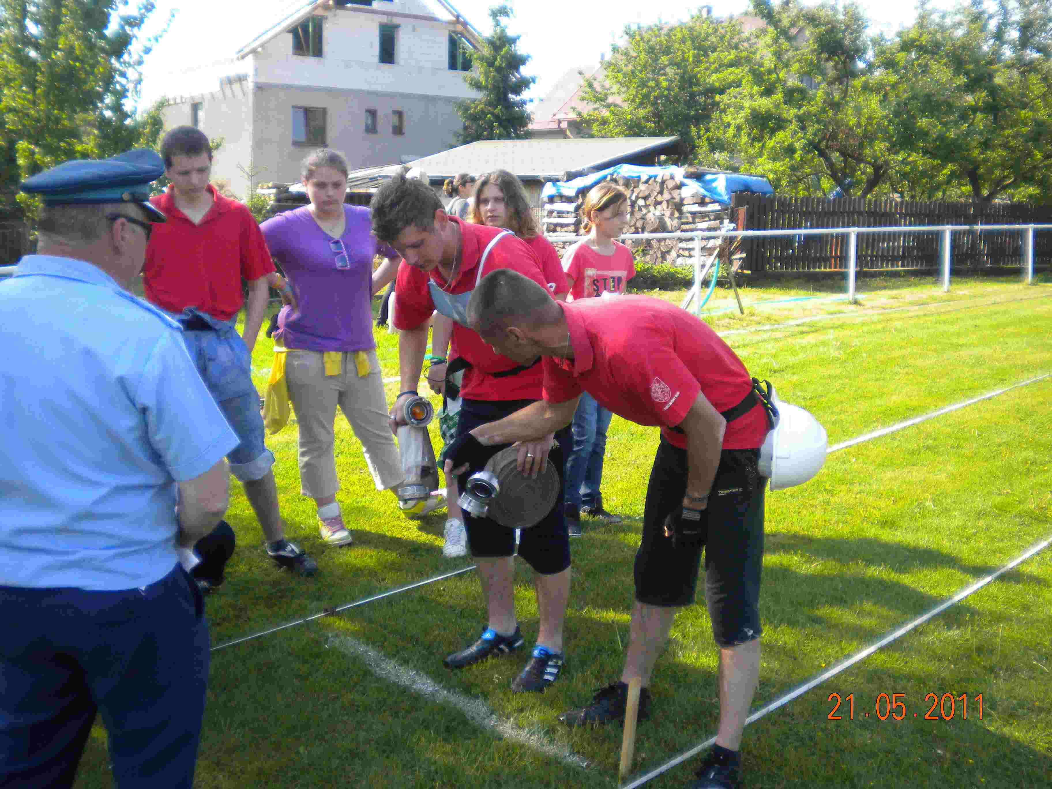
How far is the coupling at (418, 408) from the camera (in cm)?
309.0
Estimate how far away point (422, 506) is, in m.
4.95
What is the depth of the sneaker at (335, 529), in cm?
473.1
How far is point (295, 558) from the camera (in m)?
4.24
